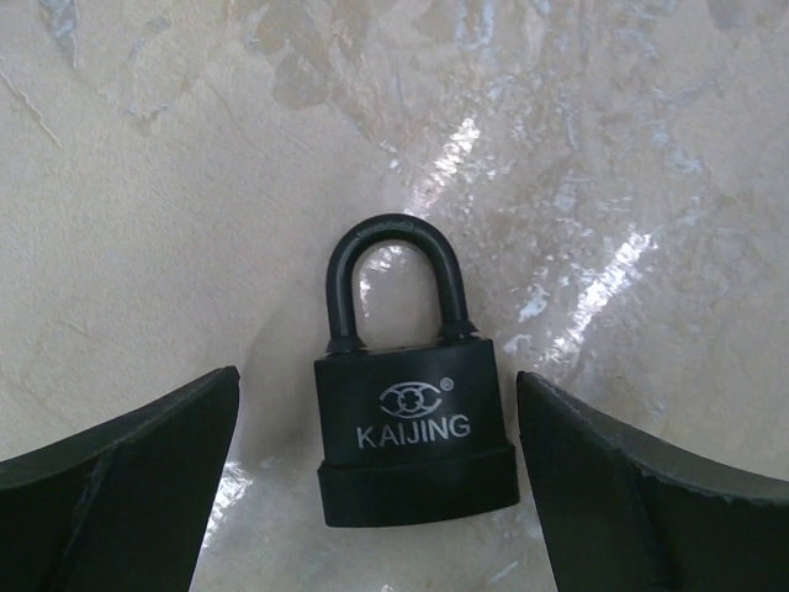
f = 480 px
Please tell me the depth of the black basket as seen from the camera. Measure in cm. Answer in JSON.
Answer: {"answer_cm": null}
Point to a black padlock. Answer in JSON.
Answer: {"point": [413, 426]}
